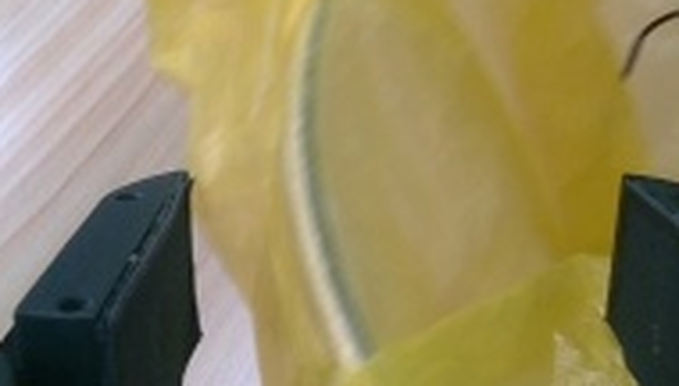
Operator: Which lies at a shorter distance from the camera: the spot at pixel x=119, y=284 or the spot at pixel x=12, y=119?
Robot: The spot at pixel x=119, y=284.
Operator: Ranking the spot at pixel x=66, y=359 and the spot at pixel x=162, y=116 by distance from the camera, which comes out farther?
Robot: The spot at pixel x=162, y=116.
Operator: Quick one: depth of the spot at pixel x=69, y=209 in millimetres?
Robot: 272 millimetres.
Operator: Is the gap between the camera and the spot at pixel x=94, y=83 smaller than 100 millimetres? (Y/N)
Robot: N.
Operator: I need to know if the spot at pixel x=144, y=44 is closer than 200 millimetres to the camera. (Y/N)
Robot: N.
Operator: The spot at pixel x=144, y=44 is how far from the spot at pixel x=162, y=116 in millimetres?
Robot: 39 millimetres.
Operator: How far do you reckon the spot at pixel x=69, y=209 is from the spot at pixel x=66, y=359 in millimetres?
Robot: 215 millimetres.
